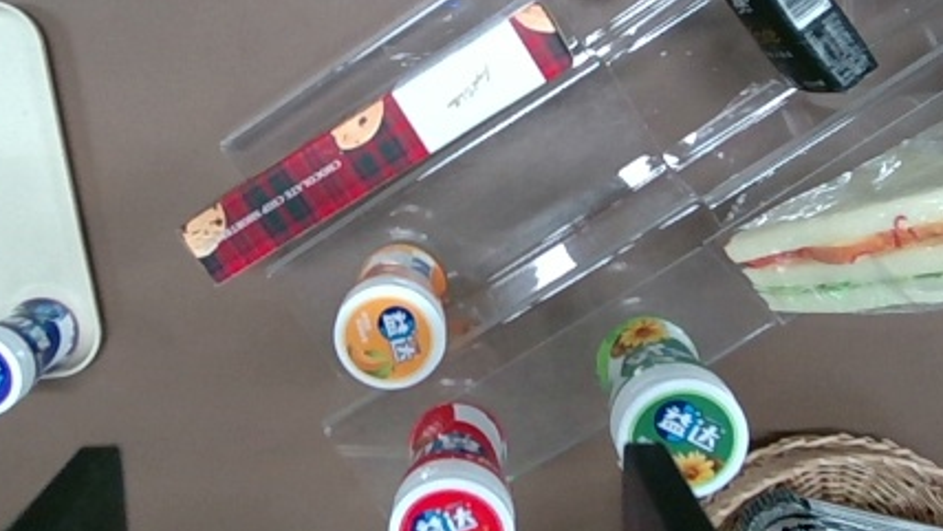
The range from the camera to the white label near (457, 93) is 454 millimetres.
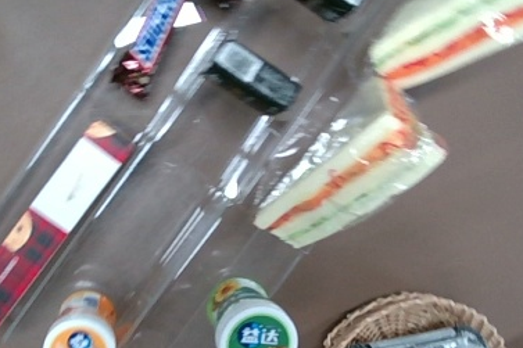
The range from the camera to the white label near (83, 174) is 447 millimetres.
